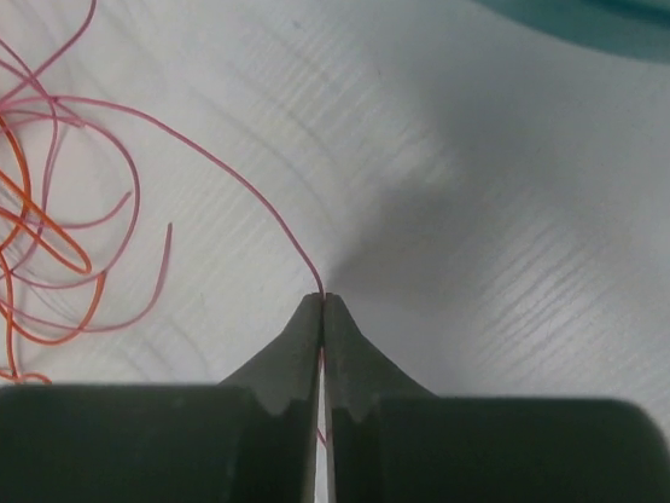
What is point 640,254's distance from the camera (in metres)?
0.135

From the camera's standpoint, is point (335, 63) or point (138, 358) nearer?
point (335, 63)

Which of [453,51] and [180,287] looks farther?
[180,287]

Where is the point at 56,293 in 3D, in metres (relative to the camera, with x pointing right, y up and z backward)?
(-0.114, -0.017, -0.189)

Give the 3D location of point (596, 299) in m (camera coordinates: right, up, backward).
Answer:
(0.077, -0.014, -0.140)

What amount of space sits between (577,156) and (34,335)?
216 mm

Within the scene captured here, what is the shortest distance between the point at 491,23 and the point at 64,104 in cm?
15.0

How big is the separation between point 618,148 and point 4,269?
228 mm

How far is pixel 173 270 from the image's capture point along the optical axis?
0.173 meters

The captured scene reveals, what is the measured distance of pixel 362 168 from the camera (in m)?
0.150

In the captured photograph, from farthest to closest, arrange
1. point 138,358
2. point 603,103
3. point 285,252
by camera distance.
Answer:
point 138,358
point 285,252
point 603,103

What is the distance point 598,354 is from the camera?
0.466ft

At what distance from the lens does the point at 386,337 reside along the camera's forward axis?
0.516ft

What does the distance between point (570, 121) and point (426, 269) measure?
58 mm

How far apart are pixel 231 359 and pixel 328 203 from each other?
0.228 ft

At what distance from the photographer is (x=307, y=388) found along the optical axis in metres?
0.082

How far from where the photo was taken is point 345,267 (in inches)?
6.17

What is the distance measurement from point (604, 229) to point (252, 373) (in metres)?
0.109

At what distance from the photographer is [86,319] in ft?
0.614

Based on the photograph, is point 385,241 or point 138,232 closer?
point 385,241

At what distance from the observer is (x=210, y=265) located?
0.169 meters

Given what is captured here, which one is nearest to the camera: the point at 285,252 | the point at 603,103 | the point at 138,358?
the point at 603,103

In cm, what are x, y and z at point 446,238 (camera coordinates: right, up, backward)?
(3.4, 0.4, -14.7)
